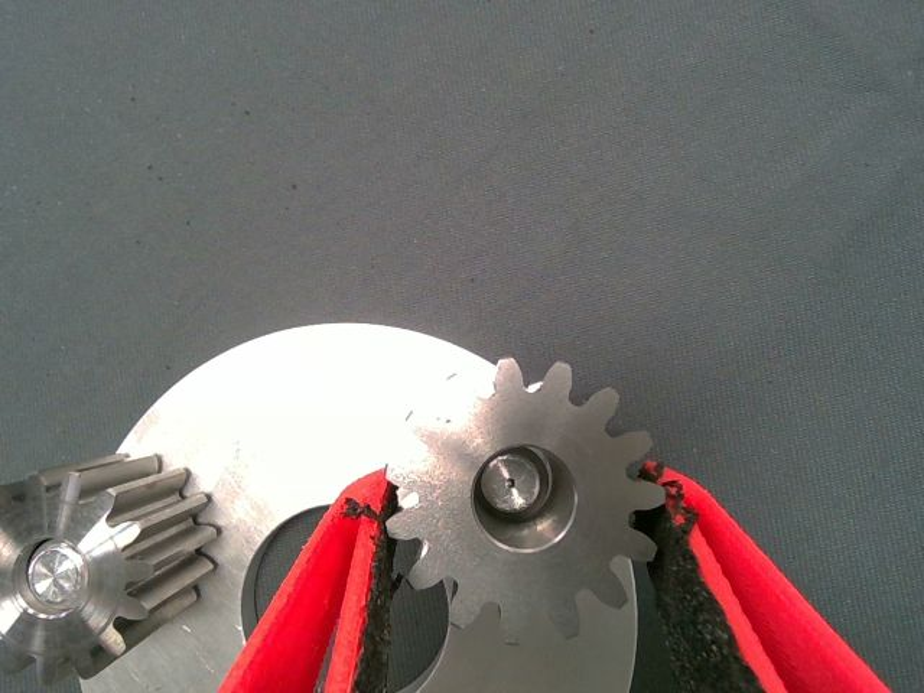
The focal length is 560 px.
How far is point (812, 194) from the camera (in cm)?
14.0
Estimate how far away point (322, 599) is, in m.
0.070
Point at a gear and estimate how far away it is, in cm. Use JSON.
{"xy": [521, 498], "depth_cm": 8.7}
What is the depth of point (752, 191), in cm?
14.1
